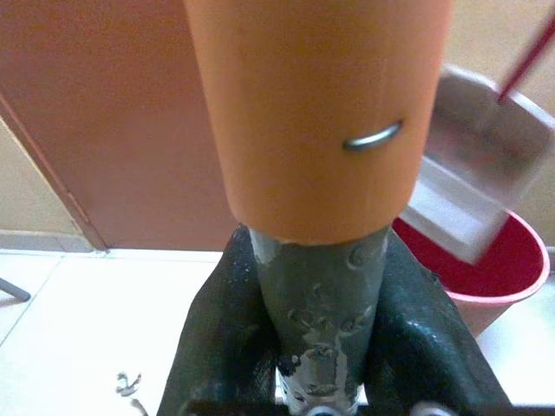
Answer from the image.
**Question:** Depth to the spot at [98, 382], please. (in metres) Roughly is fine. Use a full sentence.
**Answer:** In this image, the depth of the spot at [98, 382] is roughly 0.82 m.

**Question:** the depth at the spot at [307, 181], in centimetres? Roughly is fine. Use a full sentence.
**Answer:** The camera sees the spot at [307, 181] at a depth of 5 cm.

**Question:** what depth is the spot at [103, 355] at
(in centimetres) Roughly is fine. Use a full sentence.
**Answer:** The spot at [103, 355] lies at roughly 87 cm from the camera.

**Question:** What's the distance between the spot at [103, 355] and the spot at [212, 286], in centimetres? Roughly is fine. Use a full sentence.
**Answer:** Taking depth into account, the spot at [103, 355] and the spot at [212, 286] are 97 cm apart.

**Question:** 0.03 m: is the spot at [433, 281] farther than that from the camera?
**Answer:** Yes

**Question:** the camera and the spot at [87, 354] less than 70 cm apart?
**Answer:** No

